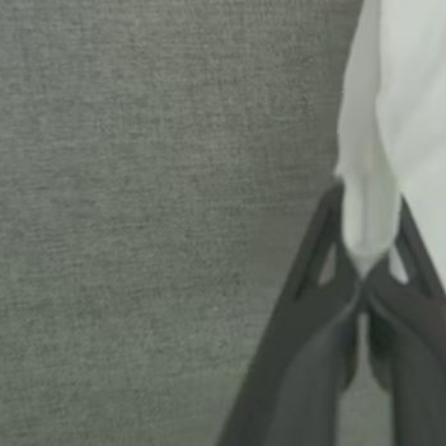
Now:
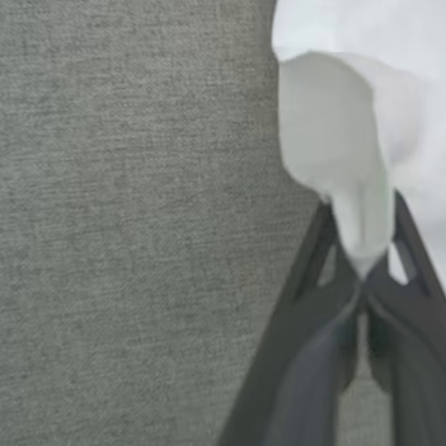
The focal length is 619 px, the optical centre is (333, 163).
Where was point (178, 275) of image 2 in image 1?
[291, 136]
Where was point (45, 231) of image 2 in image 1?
[161, 82]
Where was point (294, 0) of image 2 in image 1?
out of view
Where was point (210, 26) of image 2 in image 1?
out of view
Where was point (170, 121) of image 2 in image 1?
out of view
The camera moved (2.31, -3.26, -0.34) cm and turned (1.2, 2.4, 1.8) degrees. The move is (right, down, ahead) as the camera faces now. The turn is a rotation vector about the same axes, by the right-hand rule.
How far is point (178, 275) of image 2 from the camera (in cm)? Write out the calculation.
In image 1: (291, 136)
Lens distortion: small
Corrected for the turn = (291, 136) rotated by (-1.2, -2.4, -1.8) degrees = (264, 151)
Parallax in y = 151 - 275 = -124 px
Pixels from centre = 151 - 163 = -12 px
Depth = (focal length × move down - pixels from centre × move ahead) / parallax = (619 × (-3.26) - (-12) × (-0.34)) / (-124) = (-2017.94 - 4.08) / (-124) = -2022.02 / (-124) = 16.3 cm
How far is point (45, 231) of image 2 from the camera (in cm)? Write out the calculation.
In image 1: (161, 82)
Lens distortion: small
Corrected for the turn = (161, 82) rotated by (-1.2, -2.4, -1.8) degrees = (131, 100)
Parallax in y = 100 - 231 = -131 px
Pixels from centre = 100 - 163 = -63 px
Depth = (focal length × move down - pixels from centre × move ahead) / parallax = (619 × (-3.26) - (-63) × (-0.34)) / (-131) = (-2017.94 - 21.42) / (-131) = -2039.36 / (-131) = 15.6 cm
